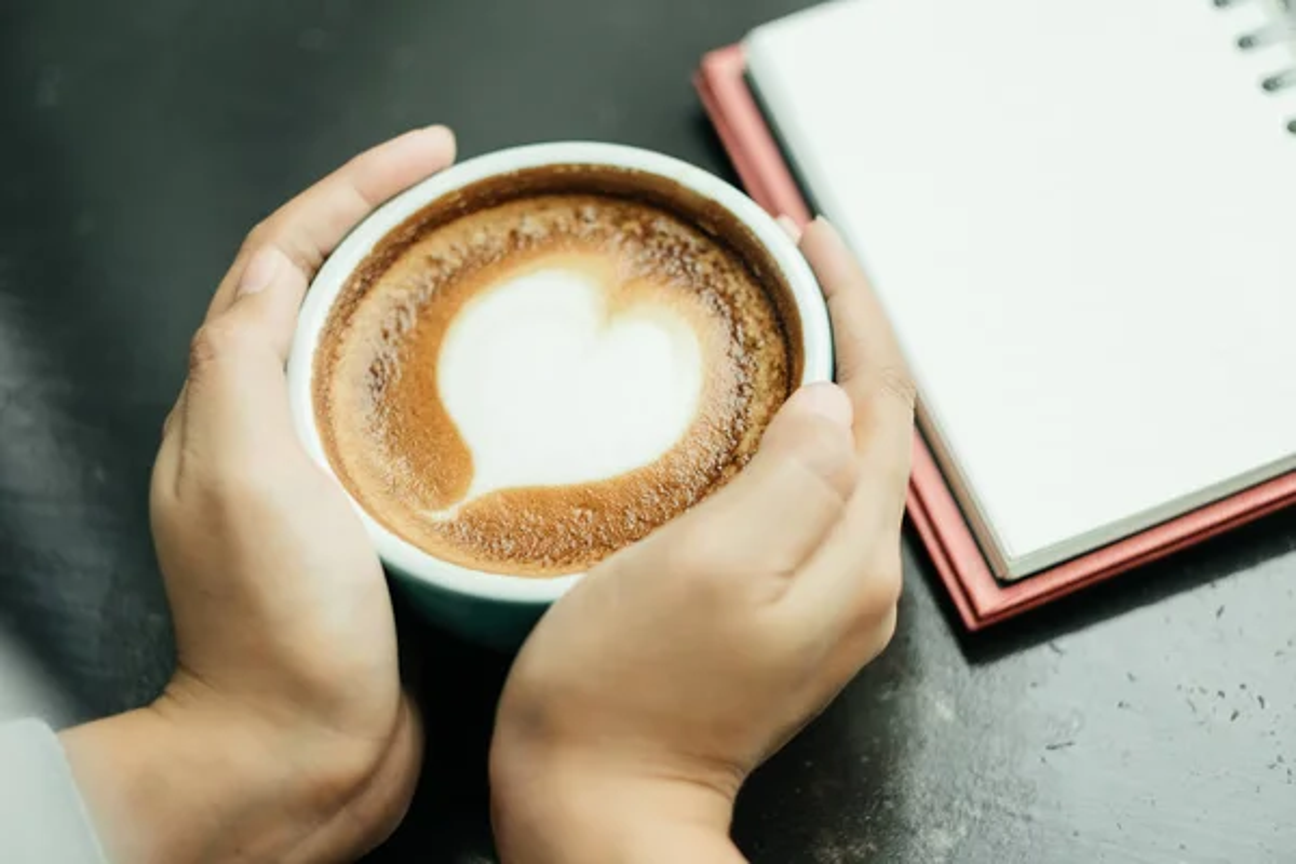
Determine the physical width of the coffee cup at <547, 368>. Use centimeters. Round it.
Maybe 10 centimetres.
Depth of the coffee cup at <547, 368> from the viewer in centimeters? Round it.
Maybe 39 centimetres.
Planning a pinch grasp: is the white ceramic cup at <417, 567> narrower than the 21 centimetres finger gap?
yes
